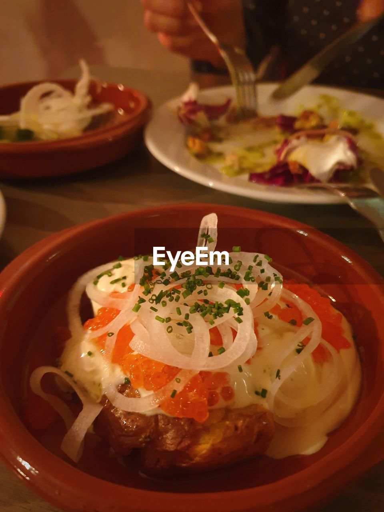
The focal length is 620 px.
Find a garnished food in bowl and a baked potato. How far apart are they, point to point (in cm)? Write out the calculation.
Garnished food in bowl: at (201, 362), depth ≈ 24.7 cm
Baked potato: at (187, 437), depth ≈ 23.9 cm
Offset in the image plane ≈ 2.8 cm
Depth offset = 24.7 − 23.9 = 0.8 cm
Distance = √(offset in the image plane² + depth offset²) = √(2.8² + 0.8²) = 2.9 cm
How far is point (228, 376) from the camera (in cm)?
25.0
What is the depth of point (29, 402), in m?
0.257
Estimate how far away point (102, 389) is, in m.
0.257
